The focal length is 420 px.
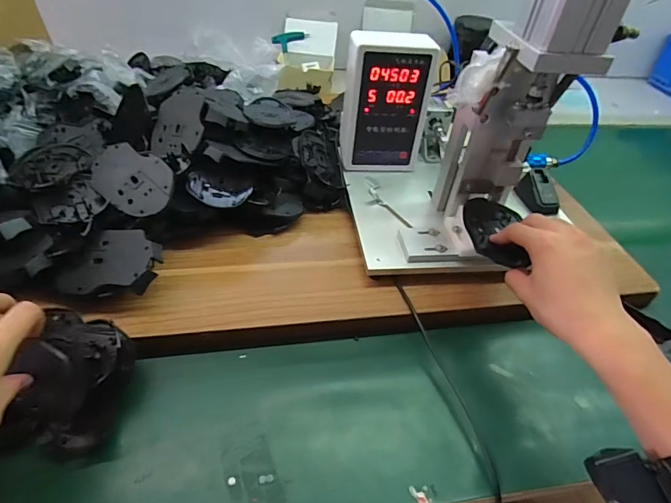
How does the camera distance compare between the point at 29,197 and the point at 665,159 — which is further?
the point at 665,159

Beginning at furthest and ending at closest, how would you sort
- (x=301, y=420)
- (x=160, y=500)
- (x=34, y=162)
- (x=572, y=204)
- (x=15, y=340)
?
(x=572, y=204)
(x=34, y=162)
(x=301, y=420)
(x=160, y=500)
(x=15, y=340)

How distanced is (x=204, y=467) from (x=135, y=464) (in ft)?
0.193

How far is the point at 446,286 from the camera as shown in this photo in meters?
0.496

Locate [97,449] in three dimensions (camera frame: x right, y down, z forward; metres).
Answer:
(-0.204, 0.170, 0.363)

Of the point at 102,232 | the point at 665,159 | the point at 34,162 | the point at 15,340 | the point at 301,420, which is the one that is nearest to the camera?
the point at 15,340

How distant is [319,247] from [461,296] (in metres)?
0.184

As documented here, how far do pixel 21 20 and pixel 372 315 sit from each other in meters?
0.792

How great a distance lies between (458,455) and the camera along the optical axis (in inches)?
15.42

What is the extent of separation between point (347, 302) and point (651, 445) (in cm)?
29.3

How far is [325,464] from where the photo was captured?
37.4 centimetres

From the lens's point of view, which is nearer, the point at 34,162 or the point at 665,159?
the point at 34,162

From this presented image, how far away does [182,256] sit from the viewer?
50.6 centimetres

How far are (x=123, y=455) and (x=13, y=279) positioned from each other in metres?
0.205

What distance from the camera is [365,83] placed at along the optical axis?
0.545 m

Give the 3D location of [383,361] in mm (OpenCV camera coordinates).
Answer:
(51, 117, 451)

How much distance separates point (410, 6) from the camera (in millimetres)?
989

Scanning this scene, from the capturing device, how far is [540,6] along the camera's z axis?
35.3 centimetres

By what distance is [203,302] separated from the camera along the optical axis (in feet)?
1.529

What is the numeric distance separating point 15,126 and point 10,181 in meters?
0.165

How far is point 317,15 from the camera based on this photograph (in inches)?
38.40

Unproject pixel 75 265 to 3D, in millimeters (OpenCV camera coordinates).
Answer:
(-268, 14, 437)

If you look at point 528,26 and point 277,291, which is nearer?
point 528,26
